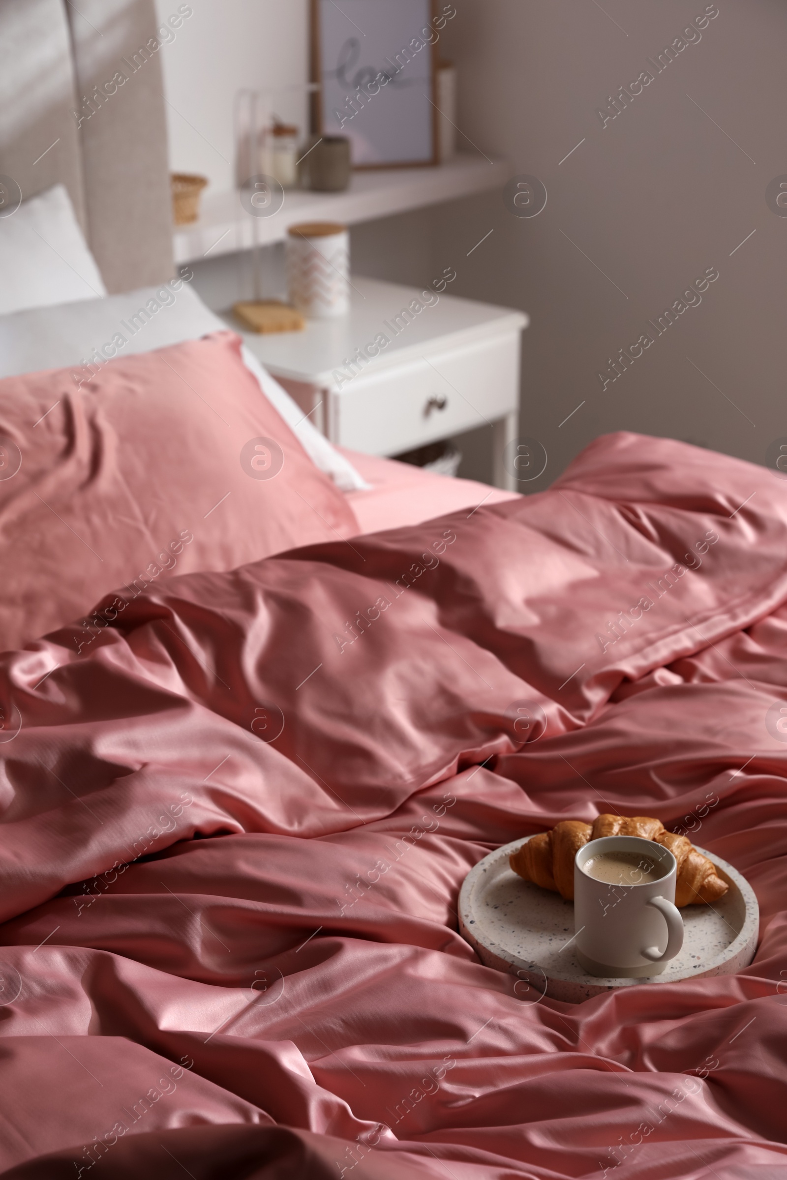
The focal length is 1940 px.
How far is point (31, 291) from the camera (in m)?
2.295
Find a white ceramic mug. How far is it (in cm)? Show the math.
Position in the image: (625, 913)
Endpoints: (623, 836), (629, 977)
Span in pixels = √((629 − 623)² + (977 − 836)²) = 141 px
True span ≈ 11.1 cm
Distance from the camera = focal length × true span ÷ span in pixels = 1940 × 11.1 ÷ 141 = 152.7 cm
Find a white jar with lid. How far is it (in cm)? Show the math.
Position in the image: (318, 269)
Endpoints: (315, 222), (322, 319)
Span in pixels = √((322 − 315)² + (319 − 222)²) = 97 px
True span ≈ 14.4 cm
Distance from the camera = focal length × true span ÷ span in pixels = 1940 × 14.4 ÷ 97 = 288.0 cm
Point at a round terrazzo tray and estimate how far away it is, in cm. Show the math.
Position in the image: (549, 931)
Endpoints: (459, 924), (756, 938)
Span in pixels = √((756 − 459)² + (938 − 924)²) = 297 px
True span ≈ 24.2 cm
Distance from the camera = focal length × true span ÷ span in pixels = 1940 × 24.2 ÷ 297 = 158.1 cm
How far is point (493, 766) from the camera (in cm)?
179.9
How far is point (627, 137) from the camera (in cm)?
309.8
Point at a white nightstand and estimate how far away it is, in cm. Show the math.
Position in the image: (404, 370)
Endpoints: (227, 321), (517, 380)
Span in pixels = √((517 − 227)² + (380 − 321)²) = 296 px
True span ≈ 43.5 cm
Distance from the camera = focal length × true span ÷ span in pixels = 1940 × 43.5 ÷ 296 = 285.1 cm
